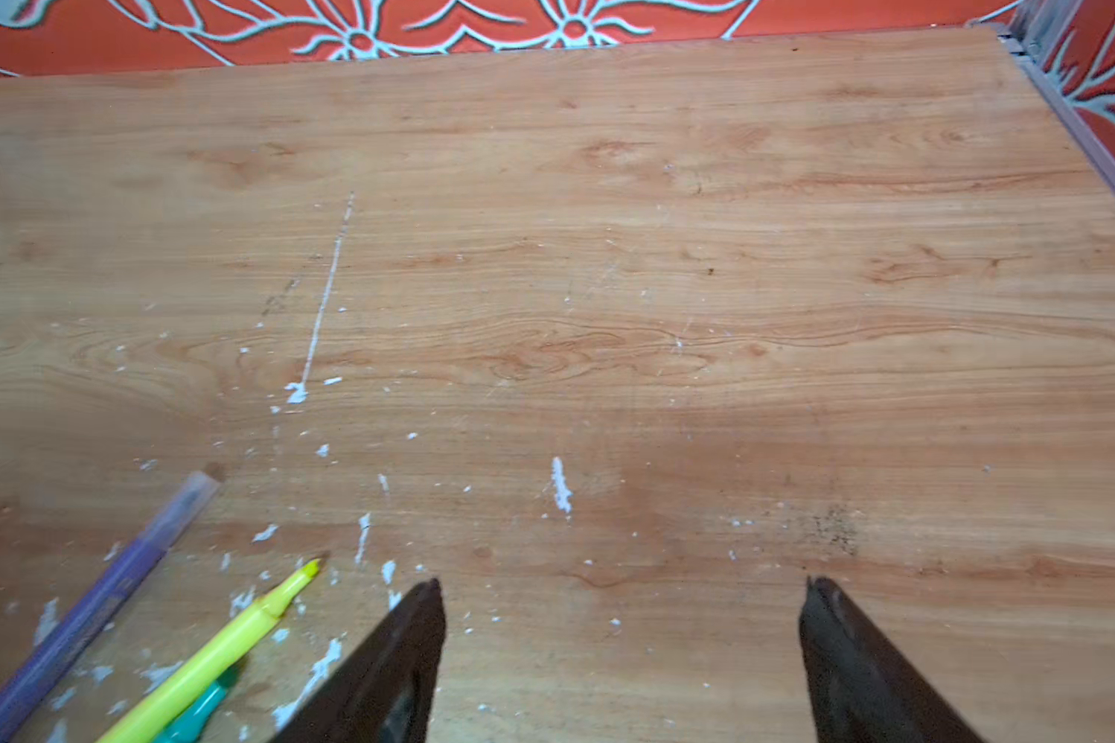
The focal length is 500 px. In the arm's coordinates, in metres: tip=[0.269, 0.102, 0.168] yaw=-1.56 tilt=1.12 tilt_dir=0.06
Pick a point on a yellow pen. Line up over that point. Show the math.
Yellow pen: pixel (211, 669)
Where the gripper would land: (654, 671)
Error right in the image ≈ -0.193 m
Error up in the image ≈ 0.003 m
Image right, in the arm's axes = (cos(yaw), sin(yaw)) = (cos(-1.56), sin(-1.56)) = (0.011, -1.000)
Image up, in the arm's axes = (-sin(yaw), cos(yaw)) = (1.000, 0.011)
Move = error right · image right + error up · image up = -0.193 · (0.011, -1.000) + 0.003 · (1.000, 0.011) = (0.001, 0.193) m
New position = tip + move = (0.269, 0.102) + (0.001, 0.193) = (0.270, 0.295) m
Distance to move = √(0.001² + 0.193²) = 0.193 m
Lined up before moving (within 0.02 m)? 0.193 ≥ 0.02, so no
